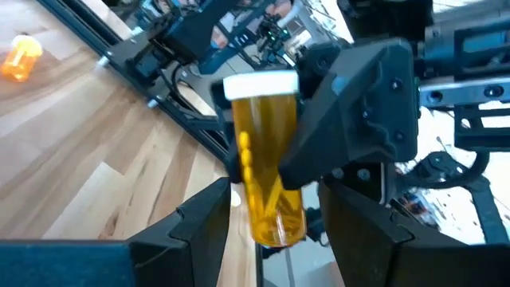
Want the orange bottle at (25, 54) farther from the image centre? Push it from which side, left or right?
right
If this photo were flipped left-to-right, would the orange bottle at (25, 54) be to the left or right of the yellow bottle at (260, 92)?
right
